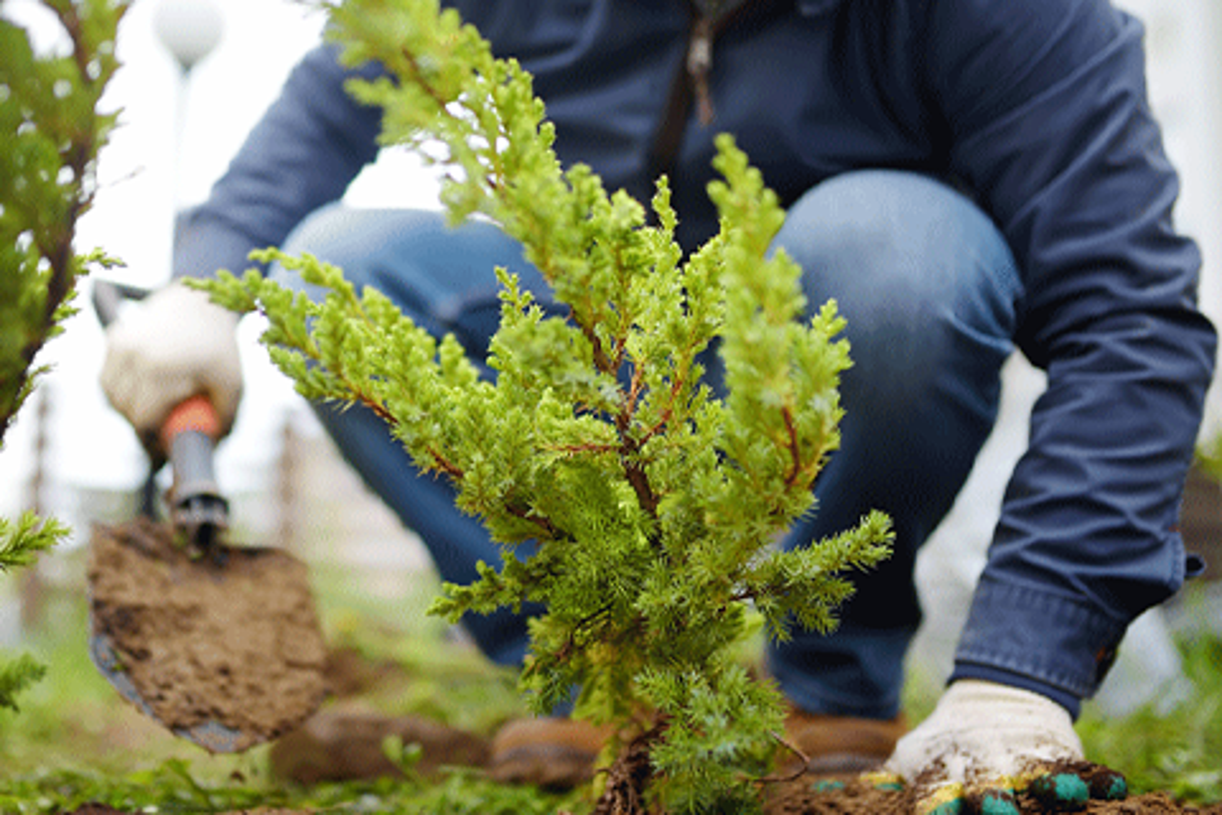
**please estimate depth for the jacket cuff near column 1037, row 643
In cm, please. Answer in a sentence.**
The camera is separated from the jacket cuff near column 1037, row 643 by 77.1 centimeters.

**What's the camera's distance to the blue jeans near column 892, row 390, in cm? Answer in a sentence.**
Relative to the camera, the blue jeans near column 892, row 390 sit at a depth of 84.3 centimeters.

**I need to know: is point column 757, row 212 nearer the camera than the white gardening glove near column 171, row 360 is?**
Yes.

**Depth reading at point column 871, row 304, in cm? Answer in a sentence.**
In this image, the depth of point column 871, row 304 is roughly 84.2 centimeters.

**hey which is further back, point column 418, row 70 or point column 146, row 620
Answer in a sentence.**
Of point column 418, row 70 and point column 146, row 620, the more distant from the viewpoint is point column 146, row 620.

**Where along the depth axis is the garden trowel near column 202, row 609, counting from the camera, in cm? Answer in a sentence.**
From where the picture was taken, the garden trowel near column 202, row 609 is about 89.2 centimeters away.

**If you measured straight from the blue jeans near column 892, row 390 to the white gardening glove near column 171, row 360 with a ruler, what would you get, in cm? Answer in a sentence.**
The distance from the blue jeans near column 892, row 390 to the white gardening glove near column 171, row 360 is 48.2 centimeters.

